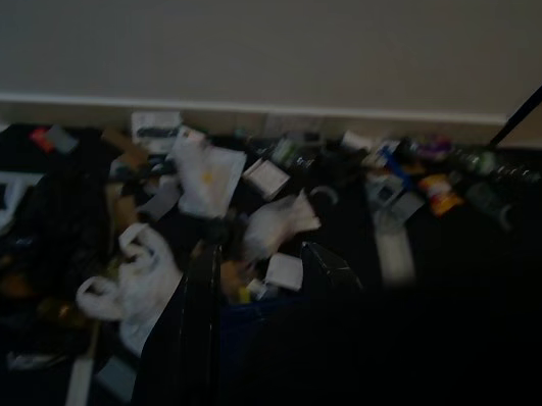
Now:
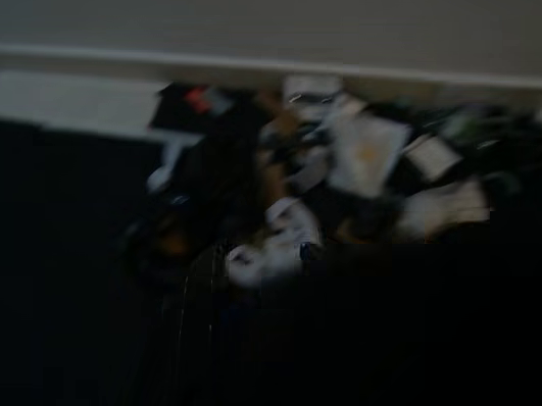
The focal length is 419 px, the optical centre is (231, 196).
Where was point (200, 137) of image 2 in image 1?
[43, 175]
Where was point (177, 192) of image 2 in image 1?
[21, 232]
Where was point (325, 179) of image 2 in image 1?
[176, 205]
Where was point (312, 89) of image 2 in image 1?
[157, 124]
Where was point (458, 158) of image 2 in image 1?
[287, 178]
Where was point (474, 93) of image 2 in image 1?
[293, 122]
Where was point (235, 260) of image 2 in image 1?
[86, 293]
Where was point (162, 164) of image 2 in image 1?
[5, 206]
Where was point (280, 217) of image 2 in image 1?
[131, 244]
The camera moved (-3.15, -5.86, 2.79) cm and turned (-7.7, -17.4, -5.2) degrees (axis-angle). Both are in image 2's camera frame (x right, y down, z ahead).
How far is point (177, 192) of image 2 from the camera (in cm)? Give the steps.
Match in image 1: (21, 232)
Lens distortion: small
Without the rotation = (21, 232) rotated by (7.7, 17.4, 5.2) degrees = (163, 163)
Disparity in y = 163 - 192 = -29 px
Pixels from centre = 163 - 196 = -33 px
Depth = (focal length × move down - pixels from centre × move ahead) / disparity = (419 × (-5.86) - (-33) × 2.79) / (-29) = (-2455.34 - (-92.07)) / (-29) = -2363.27 / (-29) = 81.5 cm
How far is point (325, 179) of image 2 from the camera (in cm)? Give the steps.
Match in image 1: (176, 205)
Lens distortion: small
Without the rotation = (176, 205) rotated by (7.7, 17.4, 5.2) degrees = (306, 149)
Disparity in y = 149 - 179 = -30 px
Pixels from centre = 149 - 196 = -47 px
Depth = (focal length × move down - pixels from centre × move ahead) / disparity = (419 × (-5.86) - (-47) × 2.79) / (-30) = (-2455.34 - (-131.13)) / (-30) = -2324.21 / (-30) = 77.5 cm
